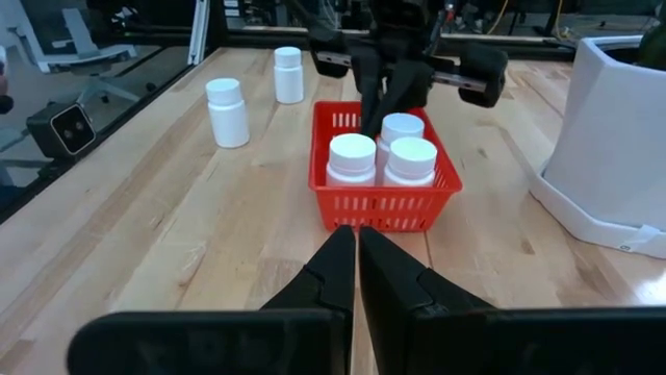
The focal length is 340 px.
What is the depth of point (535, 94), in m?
0.535
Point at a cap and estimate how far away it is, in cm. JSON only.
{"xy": [401, 124], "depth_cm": 28.7}
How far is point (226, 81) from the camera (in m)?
0.367
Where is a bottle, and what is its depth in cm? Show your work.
Pixel: (352, 147)
Opposite edges: (329, 159), (374, 159)
Span in pixels = 374 − 329 = 45 px
Physical span ≈ 3.3 cm
Distance = focal length × physical span ÷ span in pixels = 340 × 3.3 ÷ 45 = 24.9 cm
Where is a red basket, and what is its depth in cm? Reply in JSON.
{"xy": [391, 208], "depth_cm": 26.0}
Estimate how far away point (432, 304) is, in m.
0.060
